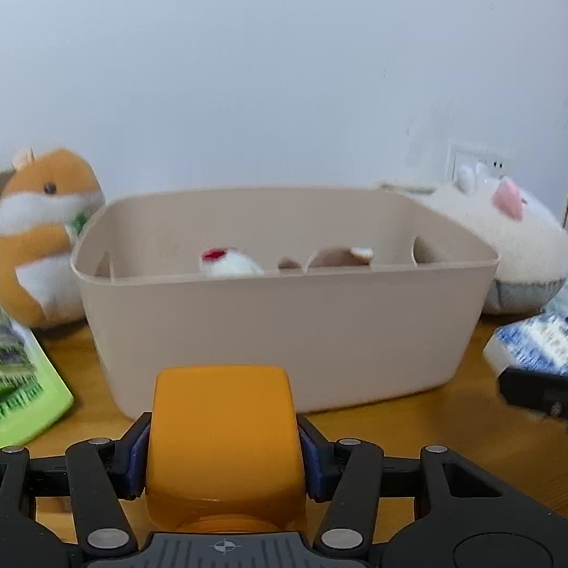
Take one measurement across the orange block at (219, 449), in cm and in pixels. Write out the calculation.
Real span ≈ 4.4 cm
Edge pixels: (148, 449), (300, 449)
Span in pixels = 300 - 148 = 152 px
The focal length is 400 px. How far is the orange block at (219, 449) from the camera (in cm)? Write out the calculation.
Depth = focal length * real span / span in pixels = 400 * 4.4 / 152 = 11.6 cm
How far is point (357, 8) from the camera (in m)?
0.413
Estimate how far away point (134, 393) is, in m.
0.246
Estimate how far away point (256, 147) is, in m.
0.517
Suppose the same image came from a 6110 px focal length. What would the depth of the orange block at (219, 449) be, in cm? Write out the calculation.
Depth = focal length * real span / span in pixels = 6110 * 4.4 / 152 = 176.9 cm
